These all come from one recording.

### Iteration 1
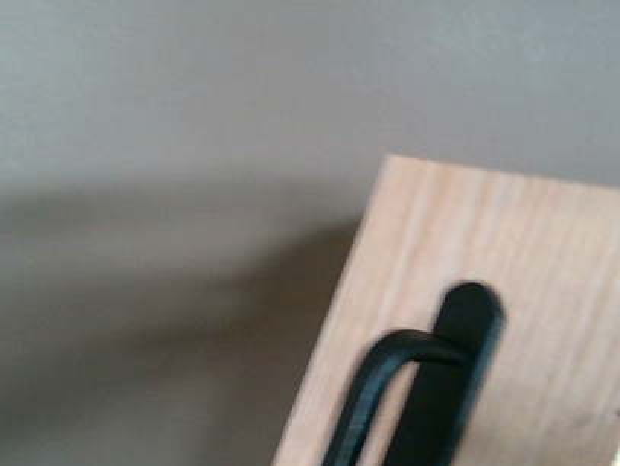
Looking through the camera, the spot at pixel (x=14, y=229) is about 36.1 cm away.

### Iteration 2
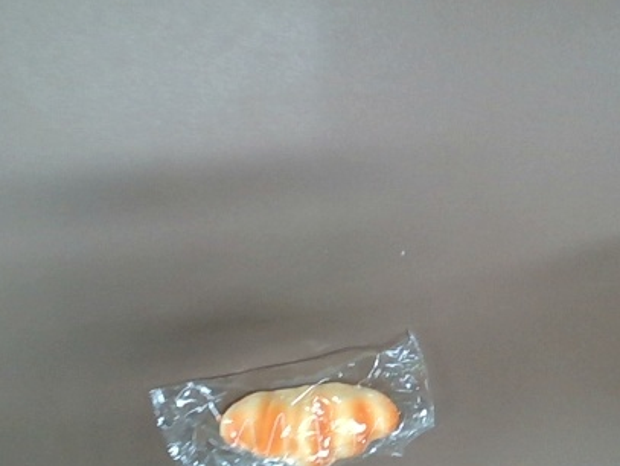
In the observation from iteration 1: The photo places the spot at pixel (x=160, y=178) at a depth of 39.6 cm.
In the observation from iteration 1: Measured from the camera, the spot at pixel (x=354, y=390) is 16.7 cm away.
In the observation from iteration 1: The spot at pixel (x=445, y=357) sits 17.1 cm from the camera.
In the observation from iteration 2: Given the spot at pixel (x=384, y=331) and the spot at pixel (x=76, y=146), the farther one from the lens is the spot at pixel (x=384, y=331).
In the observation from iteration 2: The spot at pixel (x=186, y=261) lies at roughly 42.1 cm from the camera.
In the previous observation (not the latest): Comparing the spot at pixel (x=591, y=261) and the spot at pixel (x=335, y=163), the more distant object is the spot at pixel (x=335, y=163).
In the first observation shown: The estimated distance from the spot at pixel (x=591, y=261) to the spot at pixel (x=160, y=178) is 29.5 cm.
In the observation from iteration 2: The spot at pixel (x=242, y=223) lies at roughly 42.3 cm from the camera.
